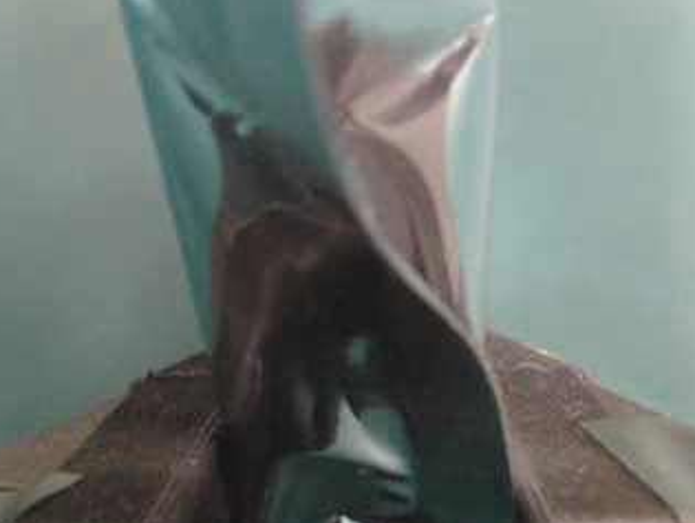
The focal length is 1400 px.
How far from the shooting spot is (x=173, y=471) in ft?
0.358

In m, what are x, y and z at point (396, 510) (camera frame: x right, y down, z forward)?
(0.004, 0.022, 0.122)

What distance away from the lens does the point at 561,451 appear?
110 millimetres

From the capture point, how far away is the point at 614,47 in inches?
6.84

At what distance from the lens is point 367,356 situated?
4.57 inches

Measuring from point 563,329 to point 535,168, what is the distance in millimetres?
20

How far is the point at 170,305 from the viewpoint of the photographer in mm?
165

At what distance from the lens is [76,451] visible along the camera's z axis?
0.378 ft

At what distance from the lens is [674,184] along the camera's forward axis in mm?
168

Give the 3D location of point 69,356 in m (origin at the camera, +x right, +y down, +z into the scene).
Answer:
(-0.032, 0.011, 0.163)

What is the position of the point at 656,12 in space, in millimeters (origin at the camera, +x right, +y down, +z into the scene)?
(39, -31, 175)

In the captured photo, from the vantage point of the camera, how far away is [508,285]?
0.165 meters

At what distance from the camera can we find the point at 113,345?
163 millimetres

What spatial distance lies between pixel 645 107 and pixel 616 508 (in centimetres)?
8.4
